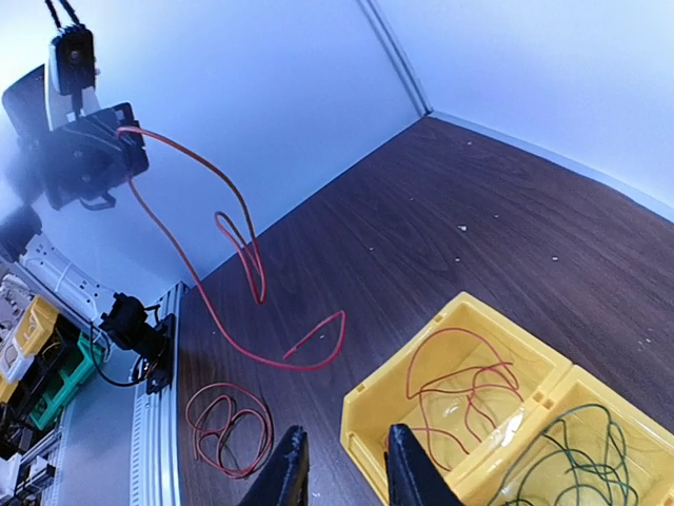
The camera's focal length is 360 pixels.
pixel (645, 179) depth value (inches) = 12.7
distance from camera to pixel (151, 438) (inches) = 19.0
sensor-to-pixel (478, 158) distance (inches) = 21.6
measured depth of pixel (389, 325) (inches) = 16.5
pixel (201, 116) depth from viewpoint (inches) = 25.8
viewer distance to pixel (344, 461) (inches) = 12.7
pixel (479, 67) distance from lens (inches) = 20.1
